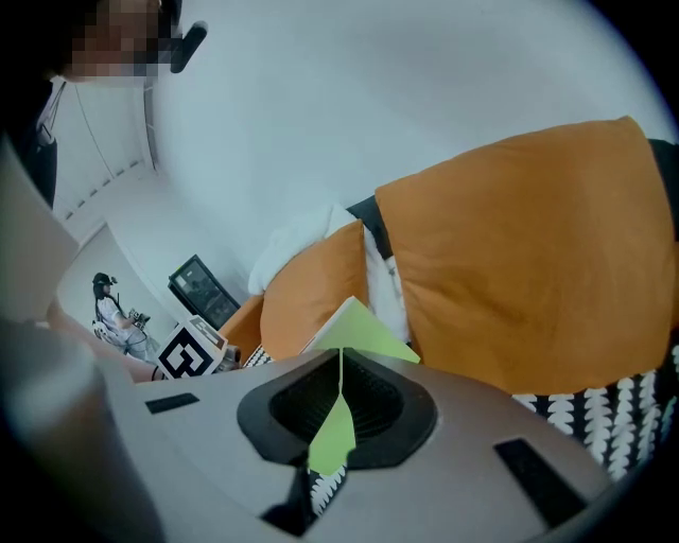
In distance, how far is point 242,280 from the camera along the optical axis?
2216 millimetres

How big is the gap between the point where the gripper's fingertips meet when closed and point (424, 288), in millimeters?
191

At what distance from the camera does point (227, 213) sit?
96.3cm

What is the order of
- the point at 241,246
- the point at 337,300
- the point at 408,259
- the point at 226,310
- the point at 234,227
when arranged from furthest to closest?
the point at 226,310, the point at 241,246, the point at 234,227, the point at 337,300, the point at 408,259

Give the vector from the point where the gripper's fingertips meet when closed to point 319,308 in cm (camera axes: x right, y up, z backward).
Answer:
(-3.7, -2.8, -22.9)

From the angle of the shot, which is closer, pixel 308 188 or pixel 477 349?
pixel 477 349

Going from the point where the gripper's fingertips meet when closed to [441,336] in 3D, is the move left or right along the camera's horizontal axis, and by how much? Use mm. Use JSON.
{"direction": "right", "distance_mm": 158}

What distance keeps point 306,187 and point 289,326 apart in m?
0.441

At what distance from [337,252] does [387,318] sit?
18.3 cm

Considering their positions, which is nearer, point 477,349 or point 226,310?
point 477,349

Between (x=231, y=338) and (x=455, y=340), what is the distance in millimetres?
783

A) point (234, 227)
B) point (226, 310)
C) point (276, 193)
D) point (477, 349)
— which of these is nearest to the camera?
point (477, 349)

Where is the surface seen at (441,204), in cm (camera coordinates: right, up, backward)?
(14.1, 9.2, -19.2)

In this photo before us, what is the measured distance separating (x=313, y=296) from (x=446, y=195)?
0.311m

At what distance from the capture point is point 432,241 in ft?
0.692

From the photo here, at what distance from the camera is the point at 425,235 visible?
0.220m

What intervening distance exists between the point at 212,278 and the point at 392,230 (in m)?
1.943

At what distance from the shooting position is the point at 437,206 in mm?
198

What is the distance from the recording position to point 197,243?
180.1 centimetres

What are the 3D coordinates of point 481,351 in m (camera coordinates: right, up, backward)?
(0.183, -0.106, -0.155)

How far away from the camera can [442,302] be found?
20.5 cm

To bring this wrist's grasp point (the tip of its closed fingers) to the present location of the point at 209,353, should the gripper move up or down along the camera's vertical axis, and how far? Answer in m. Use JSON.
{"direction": "down", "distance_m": 0.036}

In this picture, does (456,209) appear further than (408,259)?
No

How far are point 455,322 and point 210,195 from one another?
150.0 centimetres

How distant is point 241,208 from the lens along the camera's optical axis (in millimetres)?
811

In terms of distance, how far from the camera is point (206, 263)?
1882 millimetres

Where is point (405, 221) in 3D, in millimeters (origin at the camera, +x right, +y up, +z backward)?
(110, 82, -250)
